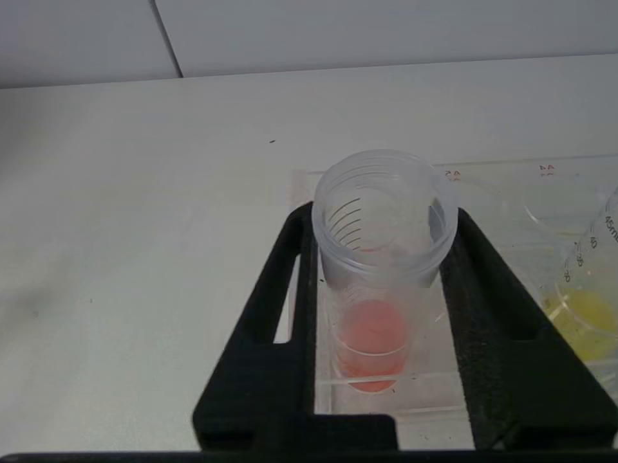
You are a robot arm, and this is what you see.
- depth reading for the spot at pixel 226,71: 33.3 centimeters
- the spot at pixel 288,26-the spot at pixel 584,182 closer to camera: The spot at pixel 584,182
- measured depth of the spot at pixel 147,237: 24.7 centimeters
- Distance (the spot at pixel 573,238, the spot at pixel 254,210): 18.2 centimeters
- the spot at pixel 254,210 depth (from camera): 25.1 centimeters
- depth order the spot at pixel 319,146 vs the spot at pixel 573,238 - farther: The spot at pixel 319,146
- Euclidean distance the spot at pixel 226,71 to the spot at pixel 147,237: 15.9 centimeters
